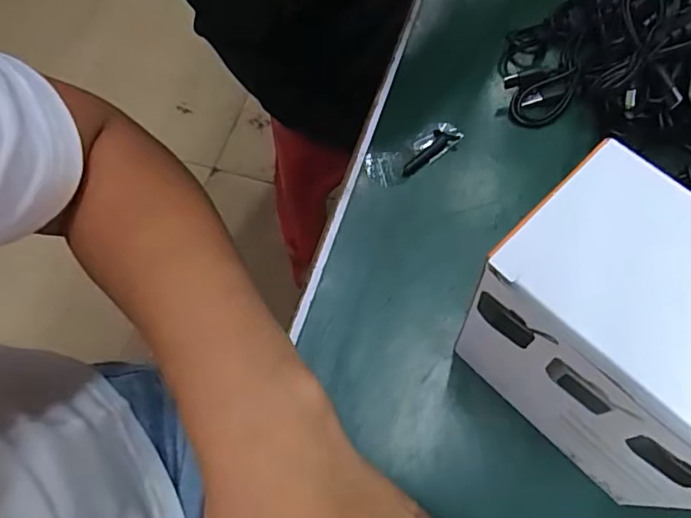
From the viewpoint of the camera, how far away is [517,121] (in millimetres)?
318

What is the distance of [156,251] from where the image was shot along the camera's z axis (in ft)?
0.88

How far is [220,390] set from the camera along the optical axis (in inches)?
8.64

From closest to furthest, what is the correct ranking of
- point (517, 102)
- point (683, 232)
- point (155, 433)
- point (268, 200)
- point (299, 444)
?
point (683, 232), point (299, 444), point (517, 102), point (155, 433), point (268, 200)

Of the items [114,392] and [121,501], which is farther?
[114,392]

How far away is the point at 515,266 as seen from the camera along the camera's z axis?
165 mm

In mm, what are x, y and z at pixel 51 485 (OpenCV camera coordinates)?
(-160, 124, 308)

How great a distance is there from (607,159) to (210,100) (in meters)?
1.20

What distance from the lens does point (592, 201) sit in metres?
0.17

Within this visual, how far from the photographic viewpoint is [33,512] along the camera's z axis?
291 mm

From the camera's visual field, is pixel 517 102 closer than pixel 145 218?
No

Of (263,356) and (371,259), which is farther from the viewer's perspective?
(371,259)

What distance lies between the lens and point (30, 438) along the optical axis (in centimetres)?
32.1

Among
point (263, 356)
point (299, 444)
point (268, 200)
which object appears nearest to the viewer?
point (299, 444)

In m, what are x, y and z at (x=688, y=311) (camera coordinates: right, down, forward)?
(0.101, 0.015, 0.158)

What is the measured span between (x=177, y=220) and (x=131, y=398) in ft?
0.66

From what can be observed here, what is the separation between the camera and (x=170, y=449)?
40.0 cm

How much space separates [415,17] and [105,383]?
336mm

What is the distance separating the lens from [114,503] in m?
0.34

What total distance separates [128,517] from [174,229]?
0.19 metres

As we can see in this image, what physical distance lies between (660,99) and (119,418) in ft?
1.29

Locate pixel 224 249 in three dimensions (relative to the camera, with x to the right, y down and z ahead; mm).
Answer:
(-59, -5, 272)
